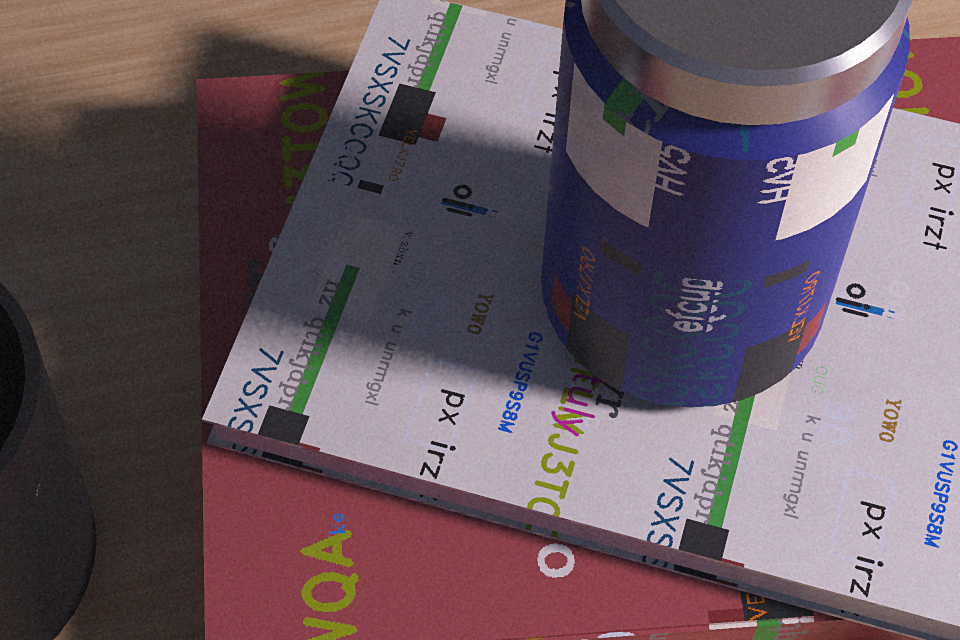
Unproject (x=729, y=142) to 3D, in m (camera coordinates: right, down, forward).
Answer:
(0.045, -0.032, 0.351)

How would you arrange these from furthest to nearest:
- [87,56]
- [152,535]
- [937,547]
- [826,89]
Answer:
1. [87,56]
2. [152,535]
3. [937,547]
4. [826,89]

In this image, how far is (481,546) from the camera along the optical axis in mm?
430

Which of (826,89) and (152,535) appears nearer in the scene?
(826,89)

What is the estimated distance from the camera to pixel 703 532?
0.420 meters

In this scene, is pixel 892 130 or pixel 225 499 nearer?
pixel 225 499

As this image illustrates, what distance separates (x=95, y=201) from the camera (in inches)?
19.94

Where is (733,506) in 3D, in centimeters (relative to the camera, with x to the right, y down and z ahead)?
(5.5, 4.1, 42.3)

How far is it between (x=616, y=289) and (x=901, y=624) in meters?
0.098

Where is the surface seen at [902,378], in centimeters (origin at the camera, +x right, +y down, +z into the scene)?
(9.6, 1.3, 44.1)

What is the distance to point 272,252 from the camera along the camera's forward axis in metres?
0.470

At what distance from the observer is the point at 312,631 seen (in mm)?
418

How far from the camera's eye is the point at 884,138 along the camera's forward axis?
1.565ft

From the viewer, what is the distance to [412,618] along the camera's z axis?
0.421 metres

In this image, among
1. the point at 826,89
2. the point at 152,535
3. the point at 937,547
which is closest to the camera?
the point at 826,89

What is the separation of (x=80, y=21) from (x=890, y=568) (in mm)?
270

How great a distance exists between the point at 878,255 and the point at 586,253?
9.3 cm

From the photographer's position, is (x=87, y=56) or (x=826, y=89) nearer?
(x=826, y=89)

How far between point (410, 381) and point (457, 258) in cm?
3.5

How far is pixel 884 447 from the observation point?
1.417 feet

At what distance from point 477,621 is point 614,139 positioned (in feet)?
0.386

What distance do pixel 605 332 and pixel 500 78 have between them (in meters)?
0.096

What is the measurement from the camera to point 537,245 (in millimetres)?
458
